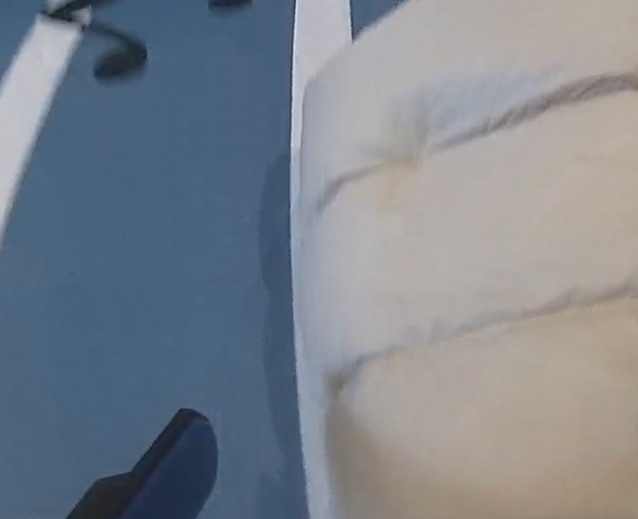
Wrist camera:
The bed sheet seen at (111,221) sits 191 mm from the camera.
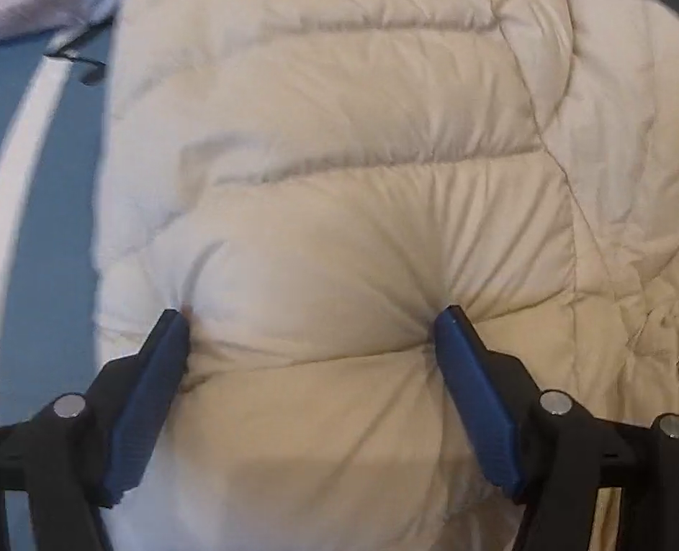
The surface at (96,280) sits 194 mm from the camera.
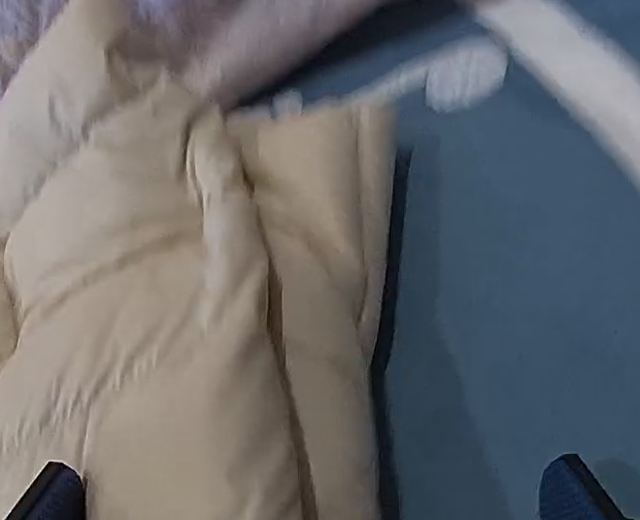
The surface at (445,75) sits 205 mm from the camera.
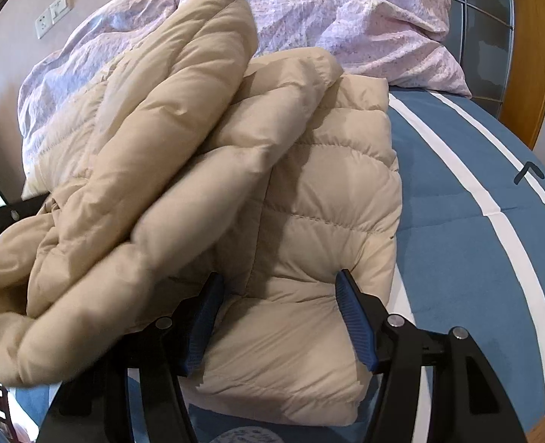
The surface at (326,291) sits 111 mm from the camera.
